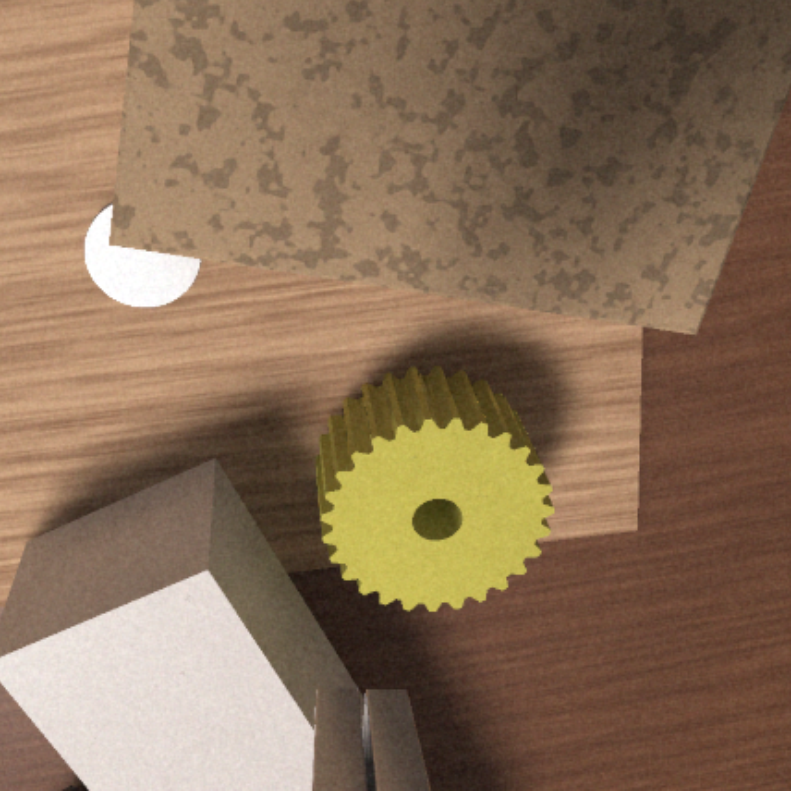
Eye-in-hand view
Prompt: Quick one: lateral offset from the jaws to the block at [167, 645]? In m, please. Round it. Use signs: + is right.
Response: -0.03

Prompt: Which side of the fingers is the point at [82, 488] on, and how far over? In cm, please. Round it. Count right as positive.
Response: -5

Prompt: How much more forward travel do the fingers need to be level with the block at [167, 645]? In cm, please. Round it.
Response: 6

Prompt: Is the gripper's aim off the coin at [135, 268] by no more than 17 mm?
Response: no

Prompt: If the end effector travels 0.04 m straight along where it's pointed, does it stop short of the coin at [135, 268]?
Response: yes

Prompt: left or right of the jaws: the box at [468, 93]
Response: right

